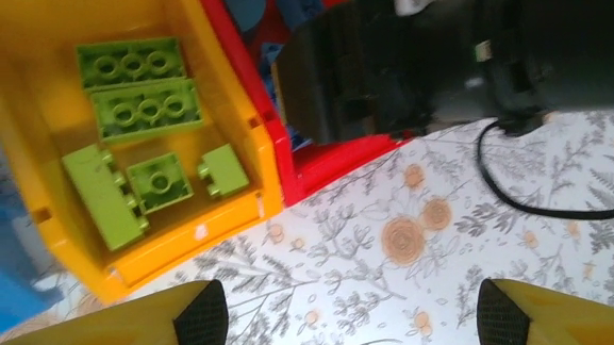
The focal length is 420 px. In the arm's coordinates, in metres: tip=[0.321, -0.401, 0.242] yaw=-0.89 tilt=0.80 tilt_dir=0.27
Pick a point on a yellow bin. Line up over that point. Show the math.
Yellow bin: pixel (37, 51)
Spot straight below the gripper: (231, 273)
Error right in the picture ≈ -0.132 m
Error up in the picture ≈ 0.140 m
Picture right, in the arm's axes = (cos(yaw), sin(yaw)) = (cos(-0.89), sin(-0.89)) = (0.629, -0.777)
Picture up, in the arm's axes = (-sin(yaw), cos(yaw)) = (0.777, 0.629)
Move = error right · picture right + error up · picture up = -0.132 · (0.629, -0.777) + 0.140 · (0.777, 0.629) = (0.026, 0.191) m
Target = tip + move = (0.321, -0.401) + (0.026, 0.191) = (0.347, -0.210) m
Length of the move = √(0.026² + 0.191²) = 0.193 m
Lined up to begin with (within 0.02 m)? 0.193 ≥ 0.02, so no
